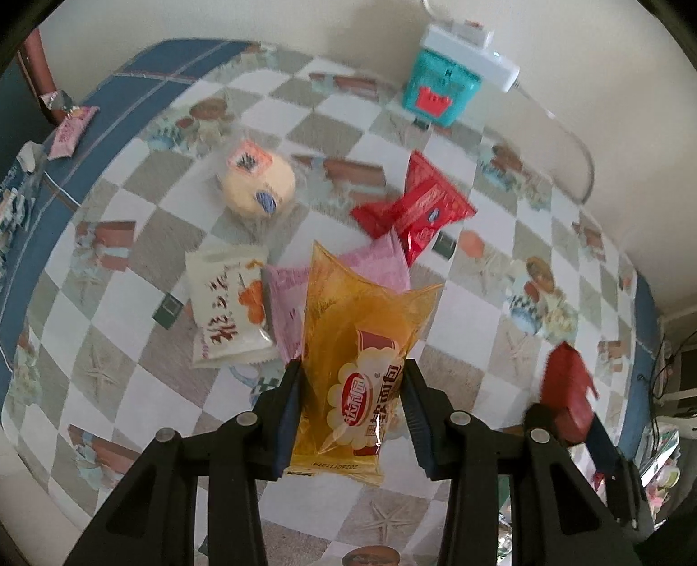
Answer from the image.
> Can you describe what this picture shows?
Black gripper fingers are around a shiny yellow-orange snack packet, with other small wrapped items scattered nearby.
> distance camera the teal box @ (441, 92)
Use inches.
10.0
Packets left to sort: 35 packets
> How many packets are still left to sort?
There are 35 packets left to sort.
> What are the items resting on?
A patterned cloth with checks
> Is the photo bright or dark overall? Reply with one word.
Bright
